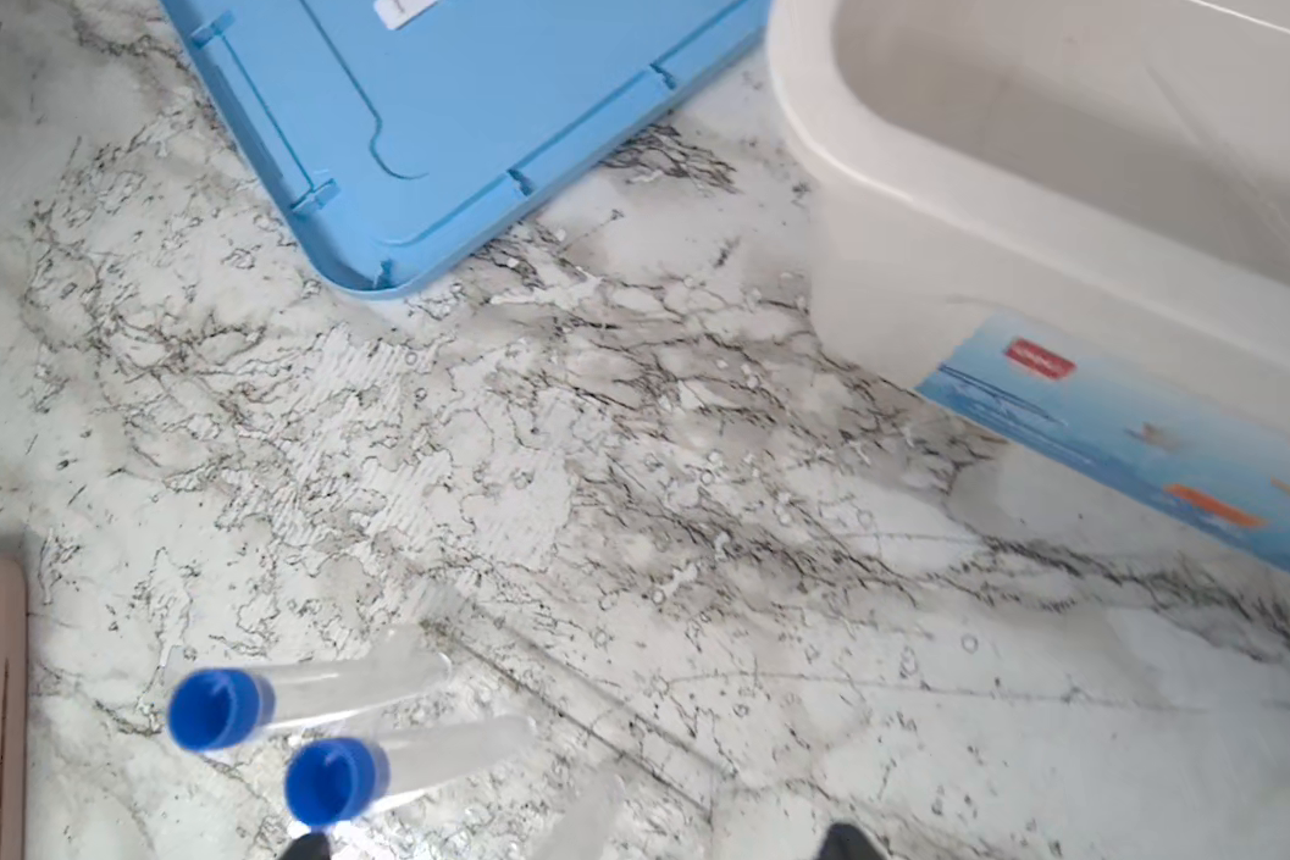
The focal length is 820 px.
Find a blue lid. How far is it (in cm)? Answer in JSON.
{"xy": [338, 772], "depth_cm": 16.4}
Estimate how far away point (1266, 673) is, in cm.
27.5
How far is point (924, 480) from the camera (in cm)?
30.7
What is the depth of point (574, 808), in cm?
30.3
